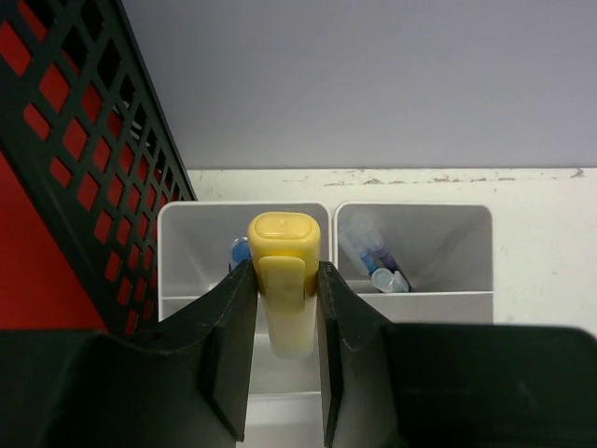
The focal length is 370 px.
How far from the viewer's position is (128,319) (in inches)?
8.31

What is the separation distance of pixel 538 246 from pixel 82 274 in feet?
1.255

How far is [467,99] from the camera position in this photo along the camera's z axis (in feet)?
1.001

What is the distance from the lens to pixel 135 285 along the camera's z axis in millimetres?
218

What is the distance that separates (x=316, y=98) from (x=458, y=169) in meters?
0.188

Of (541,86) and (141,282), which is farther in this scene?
(541,86)

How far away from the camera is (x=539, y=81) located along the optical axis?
0.291 m

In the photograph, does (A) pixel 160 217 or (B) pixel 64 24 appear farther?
(A) pixel 160 217

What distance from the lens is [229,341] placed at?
0.086m

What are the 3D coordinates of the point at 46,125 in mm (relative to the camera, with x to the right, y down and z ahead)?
(-98, -40, 138)

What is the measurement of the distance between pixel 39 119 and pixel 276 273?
0.105 metres

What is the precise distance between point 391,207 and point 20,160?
0.174m

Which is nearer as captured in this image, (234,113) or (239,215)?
(239,215)

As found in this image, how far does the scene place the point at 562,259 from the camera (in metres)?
0.349

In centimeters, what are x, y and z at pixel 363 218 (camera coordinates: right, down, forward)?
(3.7, -0.6, 21.8)

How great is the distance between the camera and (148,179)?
0.228 m

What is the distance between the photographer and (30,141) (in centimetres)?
12.5

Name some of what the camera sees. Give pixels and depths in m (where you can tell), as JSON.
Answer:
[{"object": "black mesh file rack", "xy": [94, 159]}, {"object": "yellow highlighter", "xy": [284, 245], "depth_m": 0.124}, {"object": "small white tray", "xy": [438, 309], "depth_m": 0.224}]
